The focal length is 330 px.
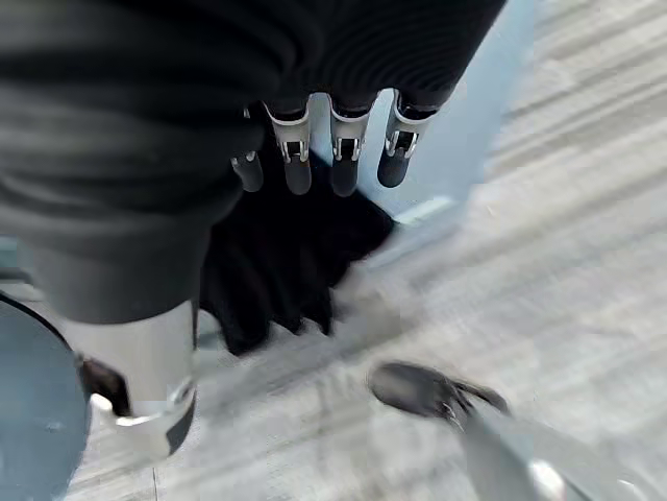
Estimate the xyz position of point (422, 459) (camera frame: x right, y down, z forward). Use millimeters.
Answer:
(141, 261, 450)

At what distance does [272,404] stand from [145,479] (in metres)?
0.25

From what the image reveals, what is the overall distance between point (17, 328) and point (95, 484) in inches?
20.34

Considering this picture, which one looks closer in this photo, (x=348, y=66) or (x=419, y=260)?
(x=348, y=66)

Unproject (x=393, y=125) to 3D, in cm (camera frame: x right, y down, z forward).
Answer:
(3.0, -5.6, 13.1)

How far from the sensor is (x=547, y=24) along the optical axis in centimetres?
59.1

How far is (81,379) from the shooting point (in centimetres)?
6.3

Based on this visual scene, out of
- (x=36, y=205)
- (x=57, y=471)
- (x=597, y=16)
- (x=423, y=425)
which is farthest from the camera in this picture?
(x=597, y=16)

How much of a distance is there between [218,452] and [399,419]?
289mm

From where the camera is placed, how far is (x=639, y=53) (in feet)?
1.76

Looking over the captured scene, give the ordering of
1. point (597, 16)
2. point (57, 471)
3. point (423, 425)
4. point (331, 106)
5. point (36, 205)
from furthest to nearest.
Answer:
point (597, 16)
point (423, 425)
point (57, 471)
point (331, 106)
point (36, 205)

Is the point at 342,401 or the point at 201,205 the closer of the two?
the point at 201,205

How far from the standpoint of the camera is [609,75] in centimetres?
53.9

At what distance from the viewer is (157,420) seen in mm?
71

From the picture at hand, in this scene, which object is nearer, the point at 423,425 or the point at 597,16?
the point at 423,425

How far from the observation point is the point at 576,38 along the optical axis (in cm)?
57.1

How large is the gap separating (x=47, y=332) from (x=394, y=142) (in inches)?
10.43

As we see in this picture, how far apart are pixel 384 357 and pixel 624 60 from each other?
638 millimetres

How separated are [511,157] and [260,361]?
20.88 inches

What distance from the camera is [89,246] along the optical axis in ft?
0.16

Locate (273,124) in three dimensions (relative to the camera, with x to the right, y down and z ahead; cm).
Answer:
(-1.8, -5.6, 13.0)

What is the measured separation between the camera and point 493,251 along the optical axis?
503 mm

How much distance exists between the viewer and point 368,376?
496 millimetres
